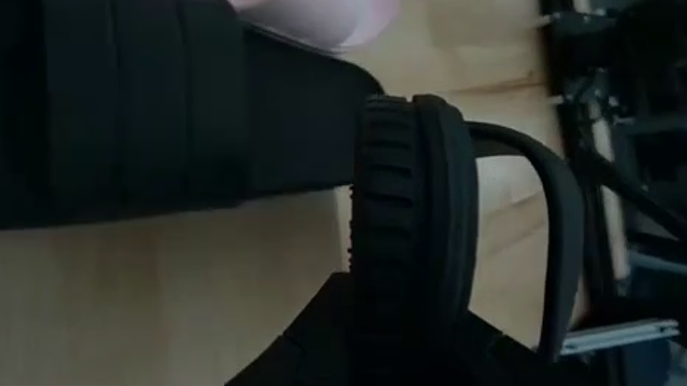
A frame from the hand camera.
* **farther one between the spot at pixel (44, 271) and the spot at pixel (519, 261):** The spot at pixel (519, 261)
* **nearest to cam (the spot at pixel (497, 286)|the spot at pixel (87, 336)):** The spot at pixel (87, 336)
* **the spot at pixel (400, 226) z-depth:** 7.9 cm
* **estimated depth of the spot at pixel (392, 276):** 7.8 cm
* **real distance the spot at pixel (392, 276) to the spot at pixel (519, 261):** 57.0 cm
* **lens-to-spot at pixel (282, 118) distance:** 27.0 cm
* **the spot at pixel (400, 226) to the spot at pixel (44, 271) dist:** 23.4 cm
